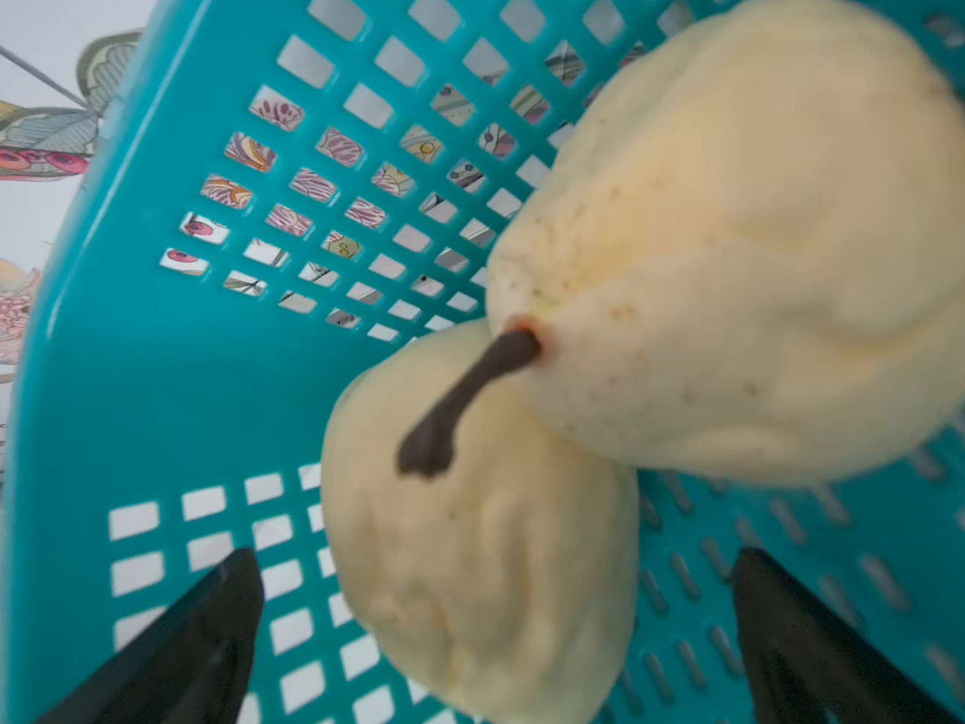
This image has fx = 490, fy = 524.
- Left or right: where is the teal basket @ (390, 29) relative to the jaws?
- Left
- How far in front of the end effector tip, along its axis, is the teal basket @ (390, 29) (mm)?
- 37 mm
- Where is the teal basket @ (390, 29) vertically relative to where my hand is pointing, in the wrist camera image (mm)?
- 89 mm up
